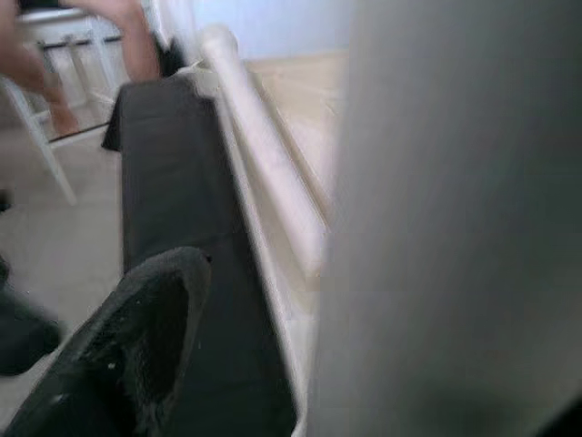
Find which of pixel x=376, y=285 and pixel x=87, y=348 lies farther from the camera.
Answer:
Pixel x=376, y=285
Tell me how far into the scene pixel x=420, y=53 sits, measured from the camera. A rough figure will do.
Answer:
3 inches
how far is pixel x=410, y=400 from pixel x=87, y=348 in real life
A rough figure will do.
Answer:
2 inches
